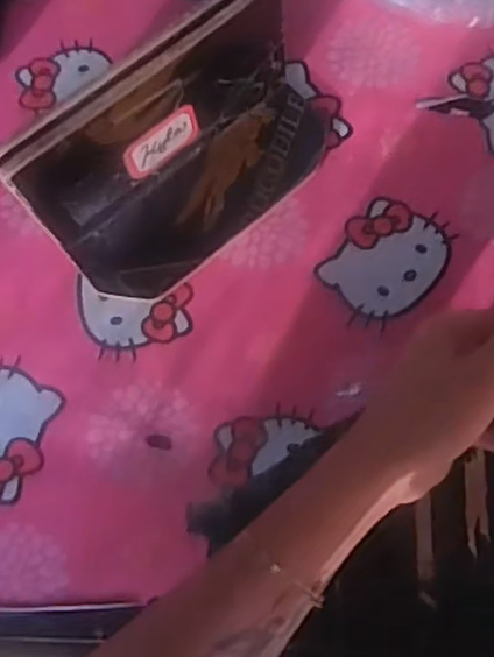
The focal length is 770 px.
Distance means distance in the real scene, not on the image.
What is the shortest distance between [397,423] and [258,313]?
16.4cm

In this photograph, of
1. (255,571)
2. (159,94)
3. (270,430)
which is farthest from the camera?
(270,430)

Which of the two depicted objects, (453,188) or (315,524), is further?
(453,188)

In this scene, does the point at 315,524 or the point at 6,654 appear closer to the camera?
the point at 315,524

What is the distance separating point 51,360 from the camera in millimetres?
518

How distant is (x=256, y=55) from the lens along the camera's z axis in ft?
1.623

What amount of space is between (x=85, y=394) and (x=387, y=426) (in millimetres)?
217

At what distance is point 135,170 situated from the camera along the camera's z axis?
50.5 cm

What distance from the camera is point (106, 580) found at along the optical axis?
0.482 m

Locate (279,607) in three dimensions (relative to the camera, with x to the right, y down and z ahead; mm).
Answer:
(15, 127, 368)

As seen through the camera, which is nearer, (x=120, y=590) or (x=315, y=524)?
(x=315, y=524)

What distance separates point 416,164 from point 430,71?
78mm

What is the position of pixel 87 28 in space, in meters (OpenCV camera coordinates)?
(-0.123, -0.232, 0.585)

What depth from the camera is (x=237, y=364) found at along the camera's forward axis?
1.668 feet

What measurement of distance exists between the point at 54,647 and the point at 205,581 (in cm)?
17.7

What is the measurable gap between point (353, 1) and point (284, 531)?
405 millimetres

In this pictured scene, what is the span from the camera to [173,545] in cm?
48.4

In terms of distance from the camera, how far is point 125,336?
0.518m

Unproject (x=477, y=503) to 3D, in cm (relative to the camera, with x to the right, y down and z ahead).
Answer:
(14.1, 10.7, 47.9)

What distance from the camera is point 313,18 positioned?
1.884 feet

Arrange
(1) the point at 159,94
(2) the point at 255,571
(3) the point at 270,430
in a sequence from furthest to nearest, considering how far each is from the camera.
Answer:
1. (3) the point at 270,430
2. (1) the point at 159,94
3. (2) the point at 255,571

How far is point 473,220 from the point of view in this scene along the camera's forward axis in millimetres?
522

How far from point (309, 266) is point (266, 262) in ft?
0.096
